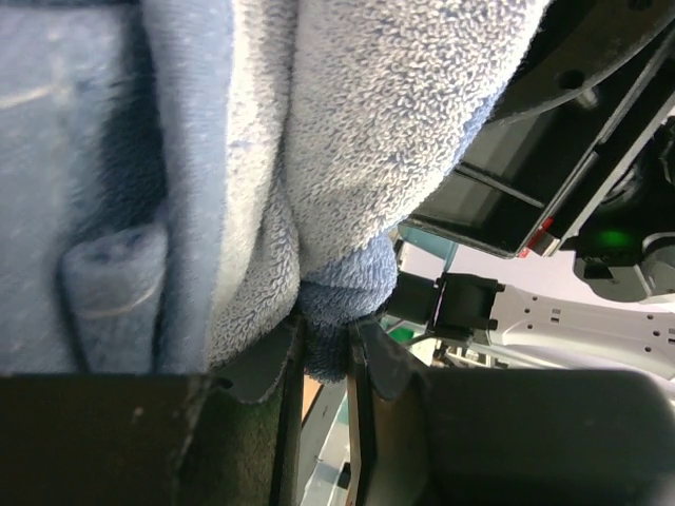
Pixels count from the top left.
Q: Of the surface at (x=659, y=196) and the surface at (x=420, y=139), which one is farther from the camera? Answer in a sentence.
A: Between the surface at (x=420, y=139) and the surface at (x=659, y=196), the one lying at greater depth is the surface at (x=659, y=196).
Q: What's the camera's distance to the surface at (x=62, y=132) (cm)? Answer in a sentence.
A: The surface at (x=62, y=132) is at a depth of 5.8 cm.
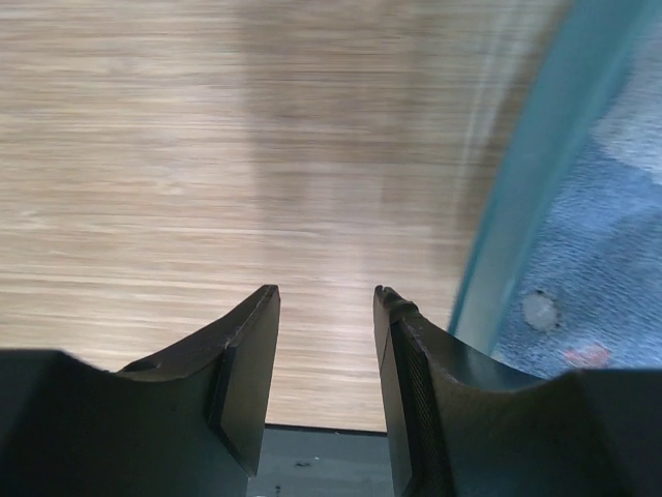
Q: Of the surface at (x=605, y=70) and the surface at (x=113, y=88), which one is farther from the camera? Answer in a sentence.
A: Between the surface at (x=113, y=88) and the surface at (x=605, y=70), the one lying at greater depth is the surface at (x=113, y=88).
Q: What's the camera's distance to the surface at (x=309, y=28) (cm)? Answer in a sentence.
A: The surface at (x=309, y=28) is at a depth of 13.6 cm.
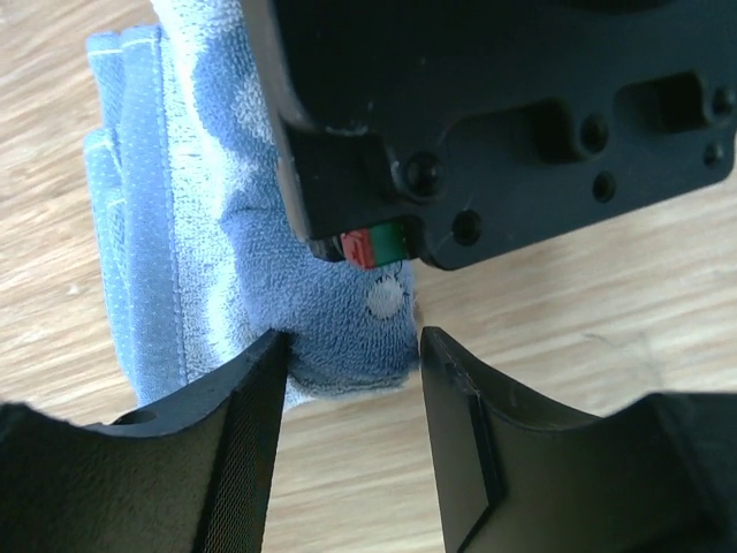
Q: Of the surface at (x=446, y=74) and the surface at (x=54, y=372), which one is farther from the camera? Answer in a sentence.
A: Between the surface at (x=54, y=372) and the surface at (x=446, y=74), the one lying at greater depth is the surface at (x=54, y=372).
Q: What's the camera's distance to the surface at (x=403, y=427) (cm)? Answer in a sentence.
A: The surface at (x=403, y=427) is at a depth of 16.7 cm.
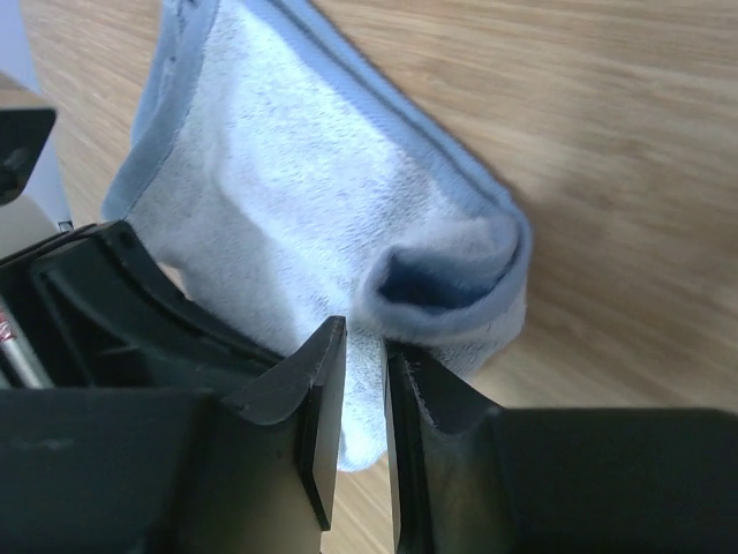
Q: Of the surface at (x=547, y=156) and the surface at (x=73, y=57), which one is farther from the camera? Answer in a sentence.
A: Between the surface at (x=73, y=57) and the surface at (x=547, y=156), the one lying at greater depth is the surface at (x=73, y=57).
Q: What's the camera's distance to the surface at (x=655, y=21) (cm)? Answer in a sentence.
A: The surface at (x=655, y=21) is at a depth of 8.8 cm.
